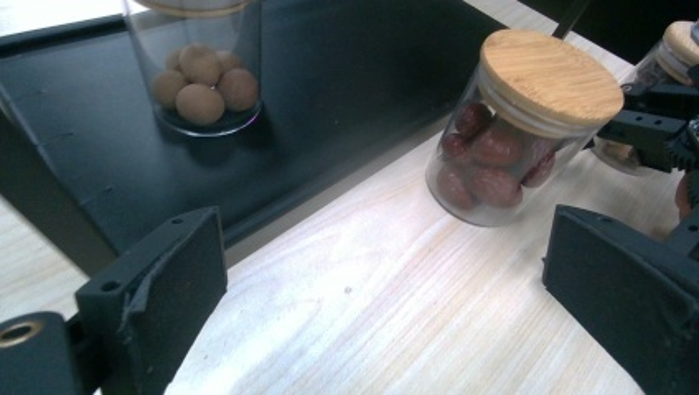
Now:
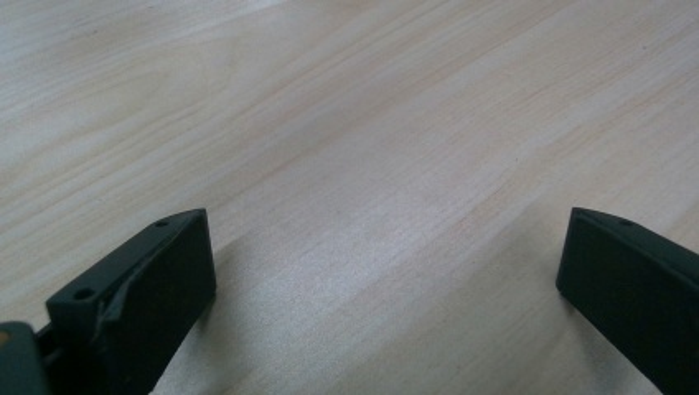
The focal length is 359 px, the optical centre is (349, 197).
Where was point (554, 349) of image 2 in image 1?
out of view
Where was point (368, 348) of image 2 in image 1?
out of view
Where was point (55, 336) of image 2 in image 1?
on the gripper
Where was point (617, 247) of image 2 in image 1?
on the gripper
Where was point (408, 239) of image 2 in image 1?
out of view
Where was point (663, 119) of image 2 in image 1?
out of view
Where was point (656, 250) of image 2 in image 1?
on the gripper
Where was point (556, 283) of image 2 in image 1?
on the gripper
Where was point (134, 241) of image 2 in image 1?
on the gripper
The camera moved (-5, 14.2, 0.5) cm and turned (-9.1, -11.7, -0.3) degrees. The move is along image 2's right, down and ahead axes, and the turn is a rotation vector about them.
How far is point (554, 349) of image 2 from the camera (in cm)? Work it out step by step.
Same point in image 1: out of view, so can't triangulate
Depth by eye ≈ 9.3 cm
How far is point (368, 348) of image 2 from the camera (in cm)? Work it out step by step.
Same point in image 1: out of view, so can't triangulate
Depth by eye ≈ 9.3 cm
